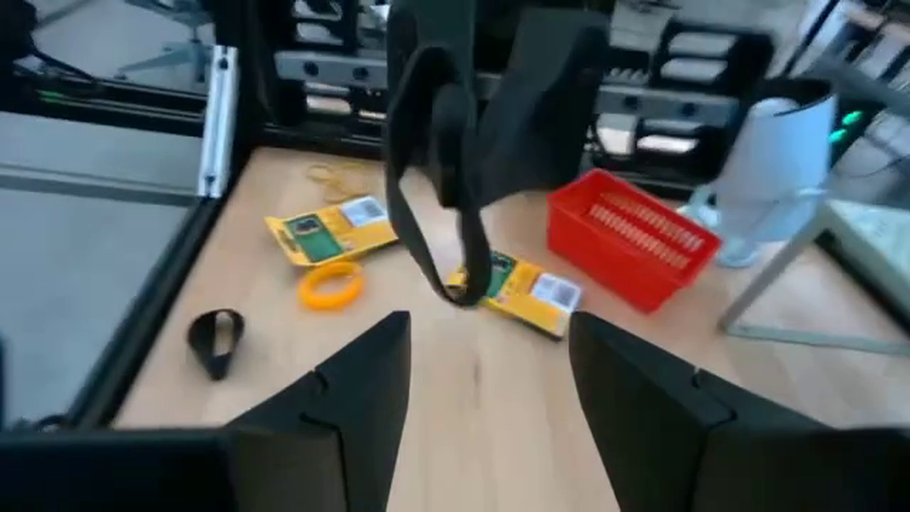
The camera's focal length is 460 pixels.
Question: When the wrist drifts right in the image from above the yellow packet at (519, 290), is it going away from or toward the black clip at (215, 339)?
Answer: Away from.

Question: To spot the black clip at (215, 339) near the end of an edge-to-edge sweep of the photo, should the sweep begin at the right or left edge?
Answer: Right.

